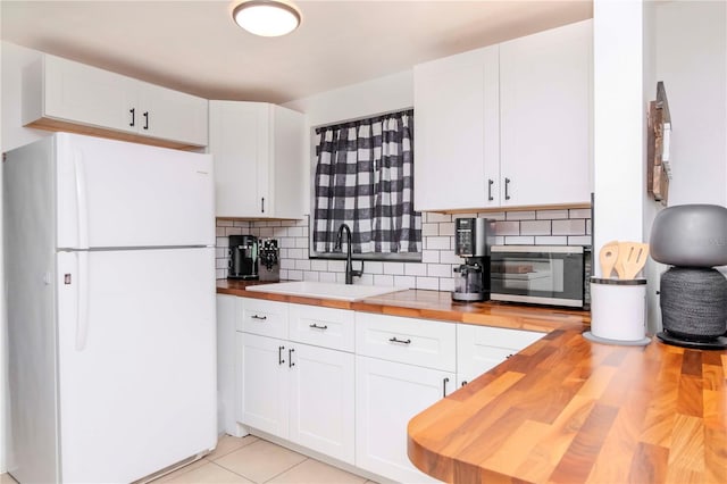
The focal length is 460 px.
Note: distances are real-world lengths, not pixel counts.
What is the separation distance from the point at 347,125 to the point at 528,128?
4.81 feet

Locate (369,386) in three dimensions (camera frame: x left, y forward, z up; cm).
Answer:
(-3, 228, -71)

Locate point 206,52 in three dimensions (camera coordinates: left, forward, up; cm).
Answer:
(89, 262, 107)

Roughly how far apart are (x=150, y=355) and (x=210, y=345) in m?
0.36

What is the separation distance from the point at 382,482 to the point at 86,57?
9.27 ft

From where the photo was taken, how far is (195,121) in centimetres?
305

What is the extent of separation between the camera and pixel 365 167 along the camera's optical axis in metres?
3.20

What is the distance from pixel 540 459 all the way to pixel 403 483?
5.85 ft

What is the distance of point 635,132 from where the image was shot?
144cm

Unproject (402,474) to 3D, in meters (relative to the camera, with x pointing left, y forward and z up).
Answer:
(-0.18, 2.17, -1.09)

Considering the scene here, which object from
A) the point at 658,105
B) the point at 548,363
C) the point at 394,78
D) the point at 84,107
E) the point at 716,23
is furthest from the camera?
the point at 394,78

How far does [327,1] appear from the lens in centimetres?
207

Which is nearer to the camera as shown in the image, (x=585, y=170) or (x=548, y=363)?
(x=548, y=363)

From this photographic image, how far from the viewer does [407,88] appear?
293 cm

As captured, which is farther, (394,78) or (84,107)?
(394,78)

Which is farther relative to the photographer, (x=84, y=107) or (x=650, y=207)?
(x=84, y=107)

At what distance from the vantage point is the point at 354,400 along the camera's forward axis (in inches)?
91.7

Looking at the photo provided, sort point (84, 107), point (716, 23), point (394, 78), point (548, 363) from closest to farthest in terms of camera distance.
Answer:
1. point (548, 363)
2. point (716, 23)
3. point (84, 107)
4. point (394, 78)

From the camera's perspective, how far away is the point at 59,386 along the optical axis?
2.02m

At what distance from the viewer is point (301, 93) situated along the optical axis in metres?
3.38

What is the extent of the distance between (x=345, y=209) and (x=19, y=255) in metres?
1.89

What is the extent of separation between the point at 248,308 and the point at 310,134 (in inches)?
55.1

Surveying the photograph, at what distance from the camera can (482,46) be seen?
100 inches
